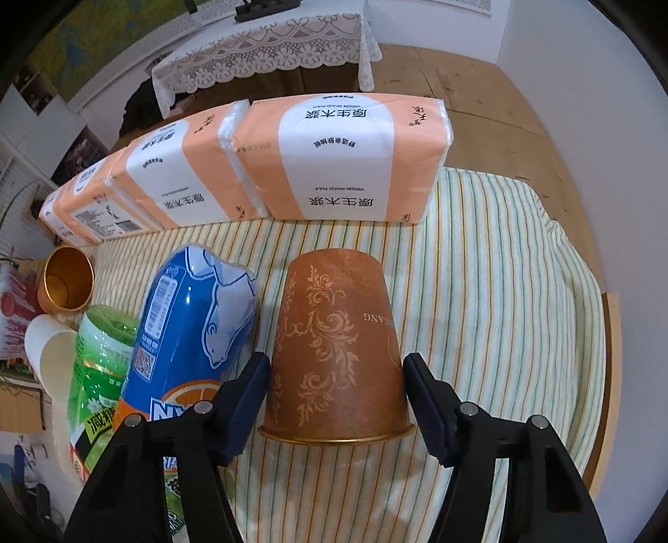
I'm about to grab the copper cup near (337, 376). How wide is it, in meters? About 0.054 metres
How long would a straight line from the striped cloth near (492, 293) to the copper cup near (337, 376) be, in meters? About 0.129 metres
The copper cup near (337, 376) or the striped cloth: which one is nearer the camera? The copper cup
